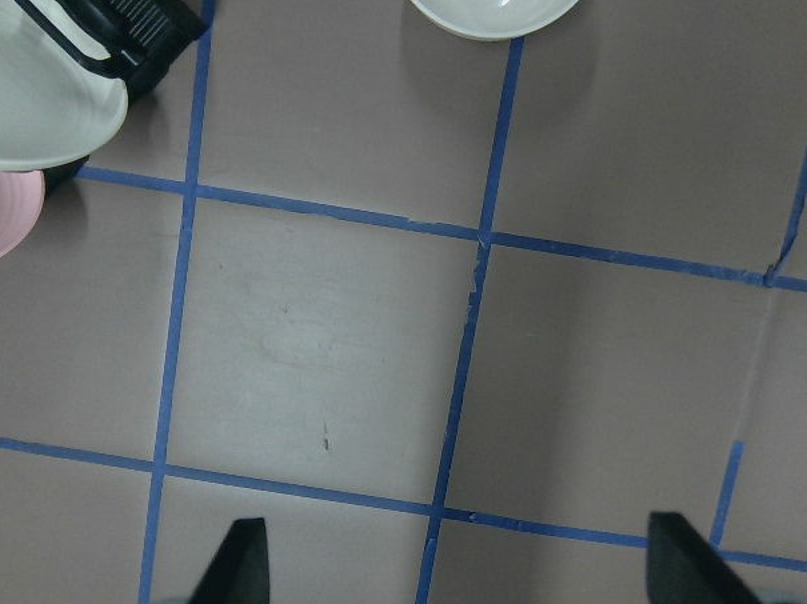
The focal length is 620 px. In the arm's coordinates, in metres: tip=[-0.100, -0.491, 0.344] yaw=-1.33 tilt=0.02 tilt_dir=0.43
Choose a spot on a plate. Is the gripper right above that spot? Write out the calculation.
Plate: at (47, 111)
Spot straight below the gripper: (424, 334)
Gap right in the picture ≈ -0.264 m
Gap up in the picture ≈ 0.173 m
Picture right, in the arm's axes = (cos(yaw), sin(yaw)) = (cos(-1.33), sin(-1.33)) = (0.238, -0.971)
Picture up, in the arm's axes = (-sin(yaw), cos(yaw)) = (0.971, 0.238)
Move = gap right × picture right + gap up × picture up = -0.264 × (0.238, -0.971) + 0.173 × (0.971, 0.238) = (0.105, 0.298) m
Target = tip + move = (-0.100, -0.491) + (0.105, 0.298) = (0.005, -0.193) m
Length of the move = √(0.105² + 0.298²) = 0.316 m
Lined up (within 0.02 m)? 0.316 ≥ 0.02, so no
